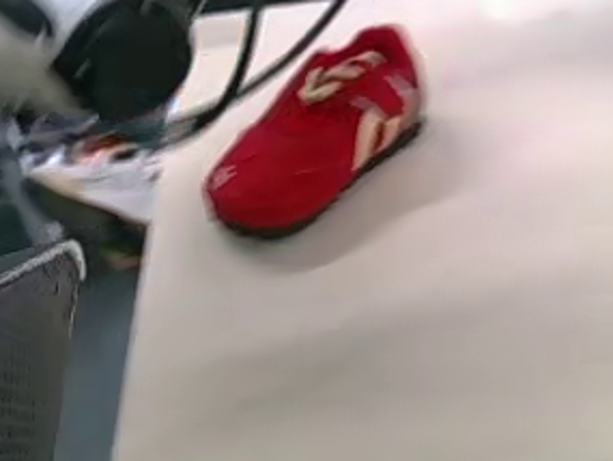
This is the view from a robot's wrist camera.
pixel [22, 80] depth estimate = 35.0 centimetres
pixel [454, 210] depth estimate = 47.7 centimetres
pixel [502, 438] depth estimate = 35.7 centimetres
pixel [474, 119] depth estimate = 54.3 centimetres
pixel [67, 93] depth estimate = 36.2 centimetres
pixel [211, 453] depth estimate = 37.2 centimetres
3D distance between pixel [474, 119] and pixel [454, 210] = 9.3 centimetres
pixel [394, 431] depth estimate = 36.7 centimetres
